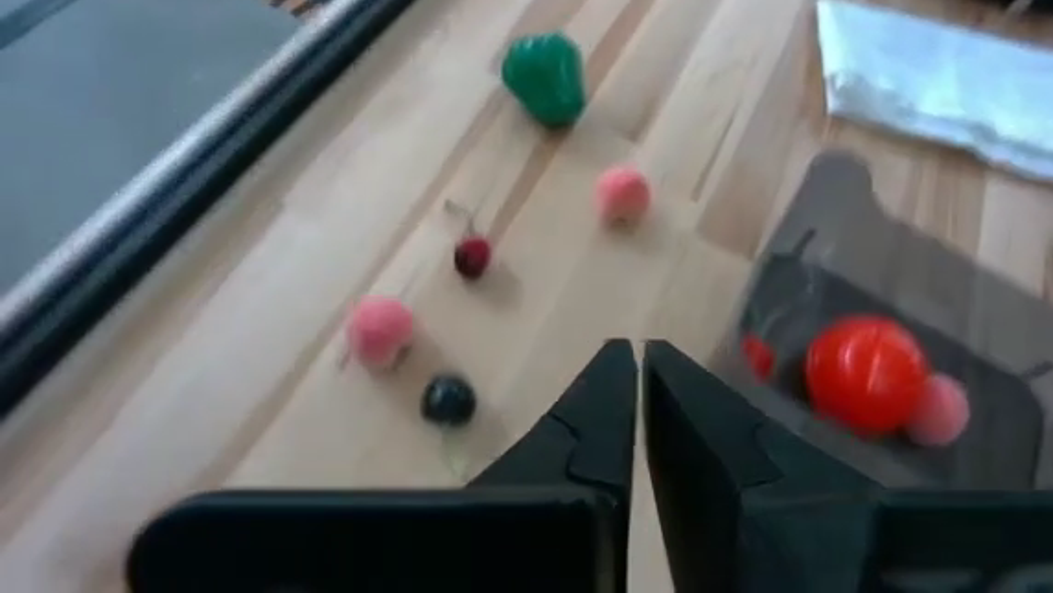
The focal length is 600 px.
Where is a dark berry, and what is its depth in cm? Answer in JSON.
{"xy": [448, 400], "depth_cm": 26.9}
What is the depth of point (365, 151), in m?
0.345
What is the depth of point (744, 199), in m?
0.374
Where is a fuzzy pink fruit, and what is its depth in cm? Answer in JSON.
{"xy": [934, 428], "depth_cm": 29.4}
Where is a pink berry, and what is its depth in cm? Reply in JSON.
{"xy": [623, 188], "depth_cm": 33.5}
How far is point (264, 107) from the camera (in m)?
0.333
